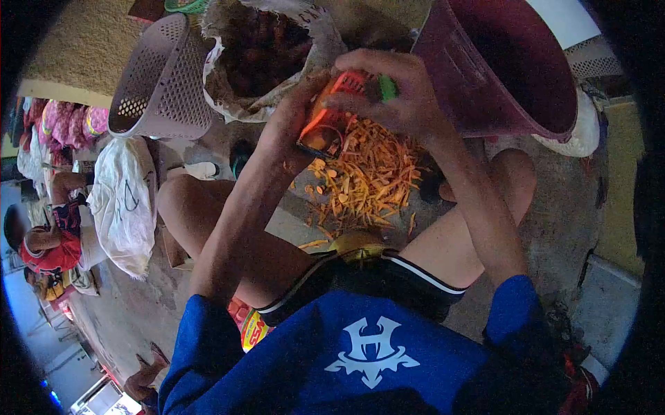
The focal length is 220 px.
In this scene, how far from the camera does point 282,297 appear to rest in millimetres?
357

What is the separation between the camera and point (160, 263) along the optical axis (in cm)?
89.9

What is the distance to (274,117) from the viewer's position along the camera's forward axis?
0.695ft

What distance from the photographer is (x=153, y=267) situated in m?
0.878

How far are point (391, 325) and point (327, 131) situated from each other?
24.2cm

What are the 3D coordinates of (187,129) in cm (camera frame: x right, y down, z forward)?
(-51.1, -29.4, 63.7)

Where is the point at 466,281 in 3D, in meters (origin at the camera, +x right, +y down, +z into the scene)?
(0.259, 0.134, 0.311)

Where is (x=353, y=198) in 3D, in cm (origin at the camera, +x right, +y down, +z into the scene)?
(10.3, -3.5, 76.8)

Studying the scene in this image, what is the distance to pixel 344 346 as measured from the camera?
225 mm

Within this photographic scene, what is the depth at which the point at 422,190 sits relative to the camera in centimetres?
74.7

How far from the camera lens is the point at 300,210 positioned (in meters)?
0.801

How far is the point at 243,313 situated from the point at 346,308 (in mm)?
628

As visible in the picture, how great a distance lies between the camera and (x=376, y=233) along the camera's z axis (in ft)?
2.577

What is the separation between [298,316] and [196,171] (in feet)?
2.741

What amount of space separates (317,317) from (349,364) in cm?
7.5

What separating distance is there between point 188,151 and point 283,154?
2.734 ft

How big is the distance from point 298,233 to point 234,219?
1.903 feet

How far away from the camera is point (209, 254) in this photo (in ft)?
0.811
